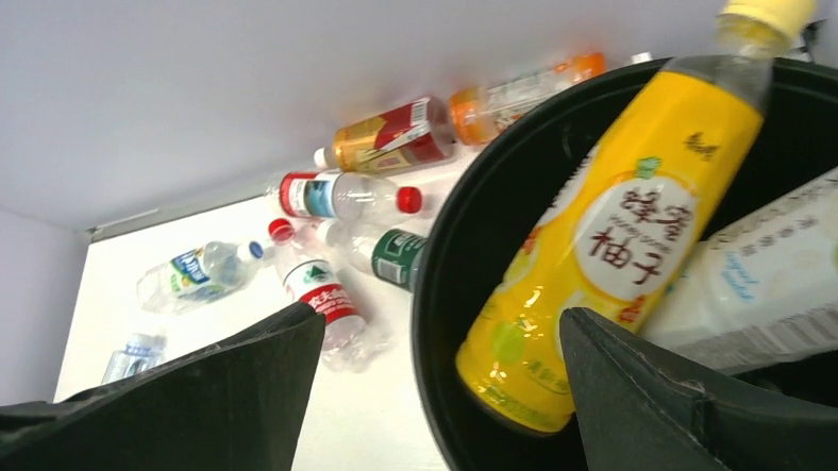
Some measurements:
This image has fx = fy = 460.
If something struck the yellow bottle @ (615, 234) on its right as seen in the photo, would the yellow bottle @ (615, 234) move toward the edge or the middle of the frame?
the middle

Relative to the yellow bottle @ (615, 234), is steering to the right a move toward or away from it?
toward

